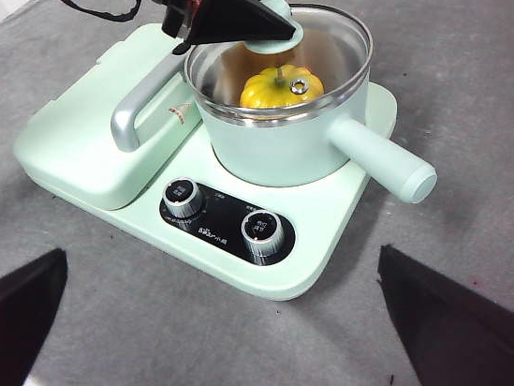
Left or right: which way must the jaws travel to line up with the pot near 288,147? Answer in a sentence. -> To reach the pot near 288,147, the hand has to go right.
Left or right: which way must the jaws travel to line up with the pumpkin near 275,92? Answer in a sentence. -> To reach the pumpkin near 275,92, the hand has to go right.
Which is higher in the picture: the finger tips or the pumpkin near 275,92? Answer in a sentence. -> The pumpkin near 275,92 is higher in the picture.
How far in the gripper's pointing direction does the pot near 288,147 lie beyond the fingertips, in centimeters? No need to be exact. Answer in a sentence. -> Measured along the approach axis, the fingertips are short of the pot near 288,147 by 22cm.
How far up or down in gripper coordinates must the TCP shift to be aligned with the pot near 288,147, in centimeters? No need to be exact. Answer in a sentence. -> The TCP, moving up or down in the gripper's own frame to center on the pot near 288,147, needs to go 4cm down.
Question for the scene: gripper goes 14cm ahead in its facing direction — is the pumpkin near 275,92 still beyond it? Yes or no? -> Yes
